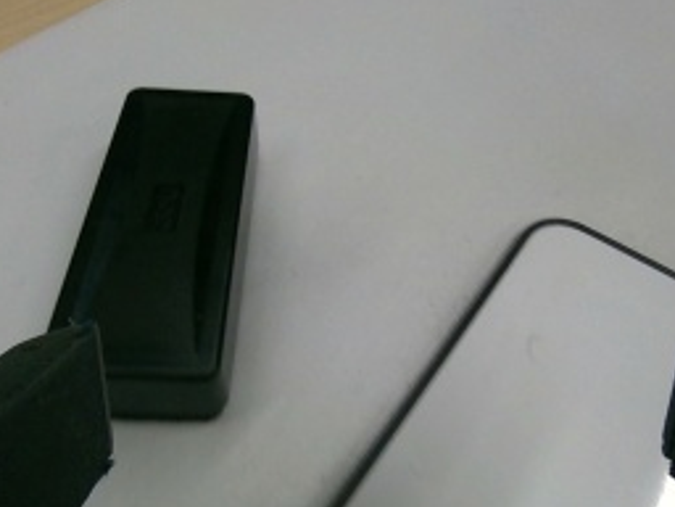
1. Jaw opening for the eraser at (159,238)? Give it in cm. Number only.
4.9
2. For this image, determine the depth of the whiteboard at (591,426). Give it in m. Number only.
0.180
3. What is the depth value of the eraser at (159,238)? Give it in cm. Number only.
17.6
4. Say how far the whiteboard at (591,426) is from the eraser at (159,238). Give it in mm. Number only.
148
